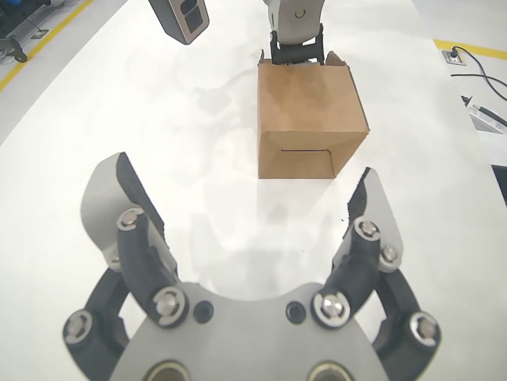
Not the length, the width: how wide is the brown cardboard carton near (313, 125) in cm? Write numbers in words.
Eight centimetres.
